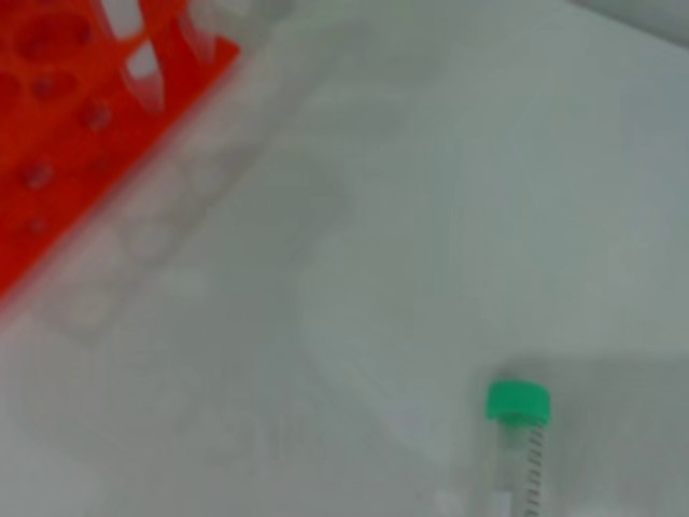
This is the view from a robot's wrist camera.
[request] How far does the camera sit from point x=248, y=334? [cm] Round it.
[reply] 27 cm
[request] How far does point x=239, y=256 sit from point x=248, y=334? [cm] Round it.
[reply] 4 cm
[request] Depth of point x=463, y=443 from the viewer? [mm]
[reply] 246 mm
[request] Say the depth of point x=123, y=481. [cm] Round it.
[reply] 24 cm
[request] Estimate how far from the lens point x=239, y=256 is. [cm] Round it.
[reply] 28 cm
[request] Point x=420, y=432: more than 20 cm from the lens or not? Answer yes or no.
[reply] yes
